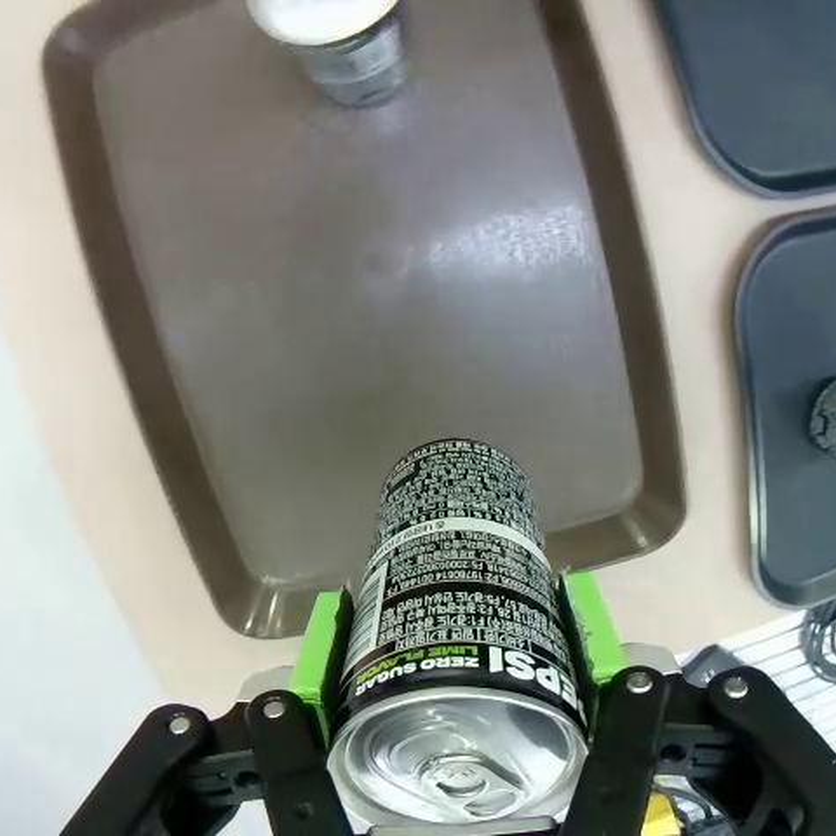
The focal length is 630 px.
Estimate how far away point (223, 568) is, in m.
0.372
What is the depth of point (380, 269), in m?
0.321
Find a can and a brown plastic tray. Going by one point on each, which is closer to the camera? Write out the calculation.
Can: pixel (460, 721), depth ~ 9.7 cm
Brown plastic tray: pixel (335, 288), depth ~ 32.4 cm
Depths: 9.7 < 32.4
Closer: can
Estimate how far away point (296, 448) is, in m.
0.356
